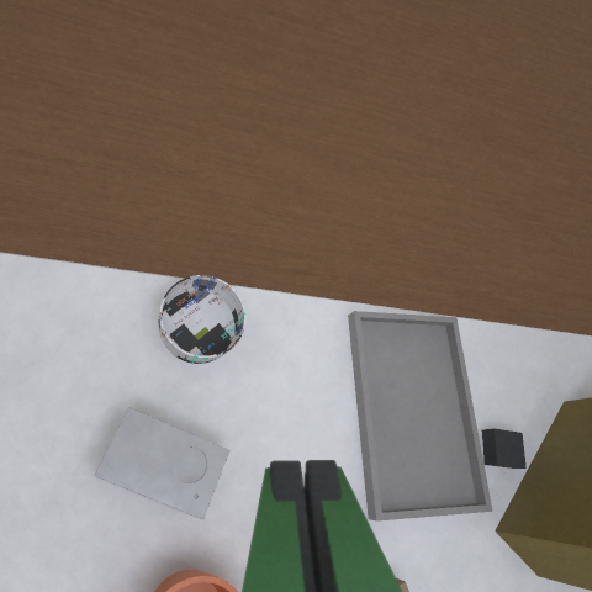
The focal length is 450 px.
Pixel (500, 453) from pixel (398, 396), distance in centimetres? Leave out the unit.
12.4
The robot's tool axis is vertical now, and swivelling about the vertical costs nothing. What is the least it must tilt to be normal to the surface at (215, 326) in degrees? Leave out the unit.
0
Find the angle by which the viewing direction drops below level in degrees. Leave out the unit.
61
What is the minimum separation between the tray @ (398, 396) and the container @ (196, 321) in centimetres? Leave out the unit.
13.1
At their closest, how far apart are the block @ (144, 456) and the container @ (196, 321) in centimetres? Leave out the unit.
6.2
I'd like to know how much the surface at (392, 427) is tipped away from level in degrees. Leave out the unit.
0
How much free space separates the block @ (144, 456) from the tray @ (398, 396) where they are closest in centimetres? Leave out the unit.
14.8
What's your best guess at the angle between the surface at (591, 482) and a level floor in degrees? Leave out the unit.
90
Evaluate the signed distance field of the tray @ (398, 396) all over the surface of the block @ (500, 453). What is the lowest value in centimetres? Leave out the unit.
1.4
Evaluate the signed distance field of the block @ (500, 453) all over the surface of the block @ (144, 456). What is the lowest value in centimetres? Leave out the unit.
29.9
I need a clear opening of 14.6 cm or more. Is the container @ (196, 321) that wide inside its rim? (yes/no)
no
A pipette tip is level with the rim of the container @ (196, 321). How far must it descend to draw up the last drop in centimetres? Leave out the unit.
3.4
